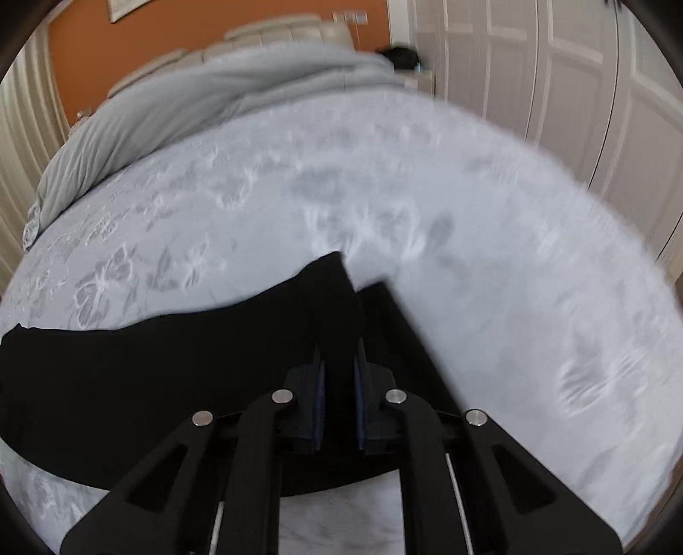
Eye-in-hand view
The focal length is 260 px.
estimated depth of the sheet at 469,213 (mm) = 245
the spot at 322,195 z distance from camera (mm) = 288
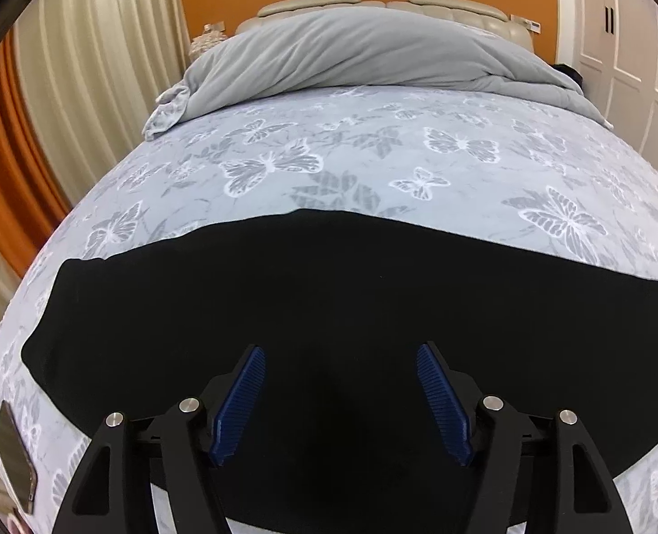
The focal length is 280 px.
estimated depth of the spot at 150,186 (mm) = 405
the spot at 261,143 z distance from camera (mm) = 438
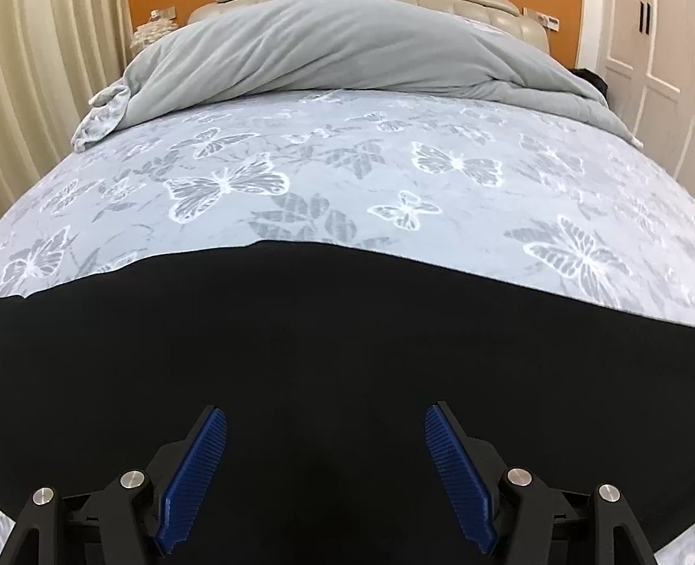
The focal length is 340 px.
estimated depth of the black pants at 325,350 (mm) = 180
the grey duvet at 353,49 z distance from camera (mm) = 653
